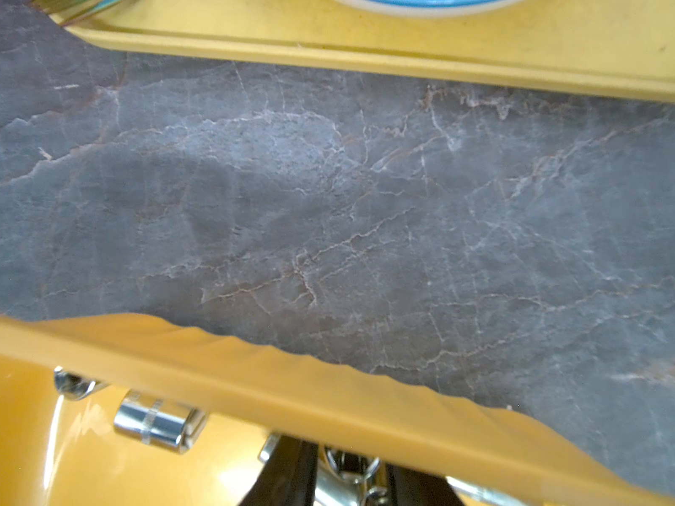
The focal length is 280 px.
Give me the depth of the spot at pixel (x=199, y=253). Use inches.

Approx. 5.0 inches

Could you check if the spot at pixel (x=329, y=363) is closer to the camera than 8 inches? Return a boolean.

True

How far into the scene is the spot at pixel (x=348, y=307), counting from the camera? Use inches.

Approx. 4.8 inches

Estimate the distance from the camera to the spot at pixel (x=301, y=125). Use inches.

Approx. 4.9 inches

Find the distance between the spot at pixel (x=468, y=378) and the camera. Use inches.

Approx. 4.6 inches

